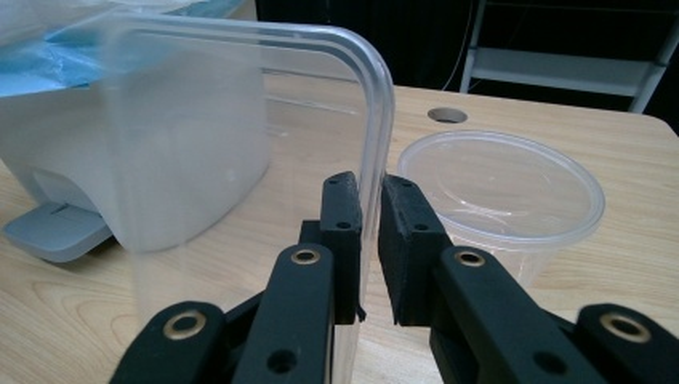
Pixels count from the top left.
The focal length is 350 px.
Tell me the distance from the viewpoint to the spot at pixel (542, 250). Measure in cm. 17.3 centimetres
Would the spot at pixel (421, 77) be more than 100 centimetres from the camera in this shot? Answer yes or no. yes
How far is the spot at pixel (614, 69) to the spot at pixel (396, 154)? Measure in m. 1.684 metres
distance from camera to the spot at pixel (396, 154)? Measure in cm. 36.8 centimetres
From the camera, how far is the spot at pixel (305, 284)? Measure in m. 0.064 metres
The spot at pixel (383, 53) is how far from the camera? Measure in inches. 82.7 inches
